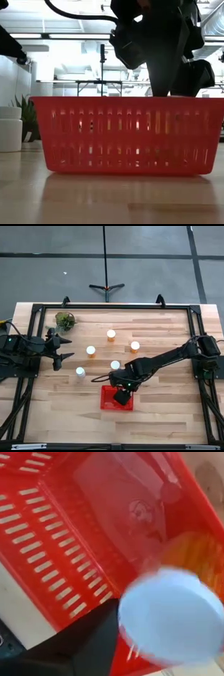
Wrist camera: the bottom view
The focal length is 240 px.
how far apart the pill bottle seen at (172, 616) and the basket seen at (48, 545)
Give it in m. 0.103 meters
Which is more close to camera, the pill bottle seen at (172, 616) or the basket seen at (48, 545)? the pill bottle
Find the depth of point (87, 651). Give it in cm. 6.9 centimeters
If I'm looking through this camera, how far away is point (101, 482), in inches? 6.3 inches
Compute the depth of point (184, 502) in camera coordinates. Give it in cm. 13.8 centimeters
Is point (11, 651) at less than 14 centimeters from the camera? no
